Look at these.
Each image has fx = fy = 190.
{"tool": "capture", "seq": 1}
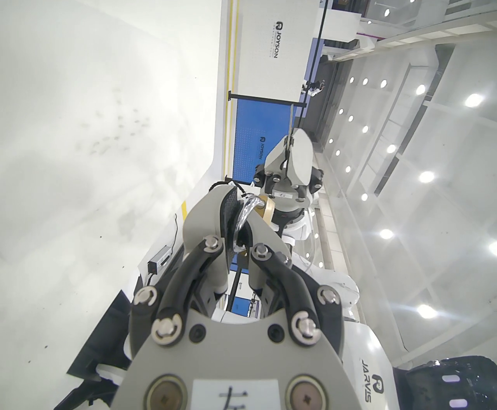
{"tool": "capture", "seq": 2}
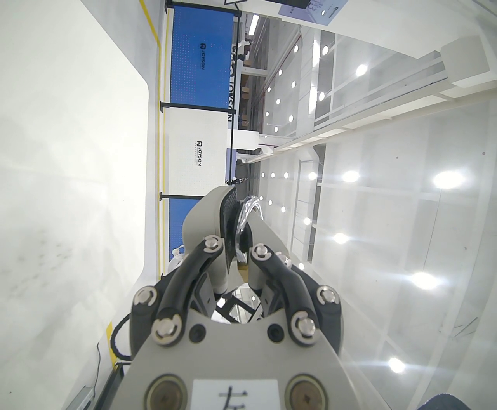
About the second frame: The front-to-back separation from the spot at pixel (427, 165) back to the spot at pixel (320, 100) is 11 feet.
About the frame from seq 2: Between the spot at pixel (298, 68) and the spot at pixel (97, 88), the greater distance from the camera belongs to the spot at pixel (298, 68).
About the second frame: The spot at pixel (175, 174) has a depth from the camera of 10 feet.
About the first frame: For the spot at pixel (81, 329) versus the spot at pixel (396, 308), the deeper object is the spot at pixel (396, 308).
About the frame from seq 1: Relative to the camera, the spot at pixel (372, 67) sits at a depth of 27 feet.
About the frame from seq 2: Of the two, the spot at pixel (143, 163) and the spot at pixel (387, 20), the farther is the spot at pixel (387, 20).
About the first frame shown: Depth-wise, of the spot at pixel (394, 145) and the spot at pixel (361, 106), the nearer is the spot at pixel (394, 145).
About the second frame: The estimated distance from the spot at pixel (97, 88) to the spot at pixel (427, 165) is 21 feet.
